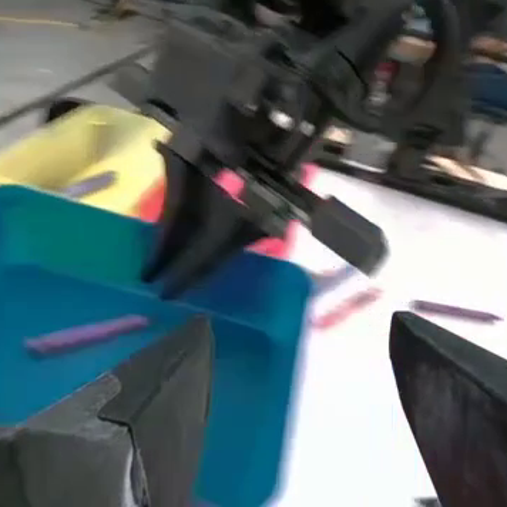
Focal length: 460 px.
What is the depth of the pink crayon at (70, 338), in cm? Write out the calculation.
Actual size: about 8.9 cm
Endpoints: (28, 348), (148, 322)
Apparent size = sqrt((148 - 28)^2 + (348 - 322)^2) = 123 px
Depth = focal length * actual size / apparent size = 460 * 8.9 / 123 = 33.3 cm
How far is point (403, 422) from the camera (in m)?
0.349
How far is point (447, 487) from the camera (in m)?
0.080
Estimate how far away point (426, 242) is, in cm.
57.0
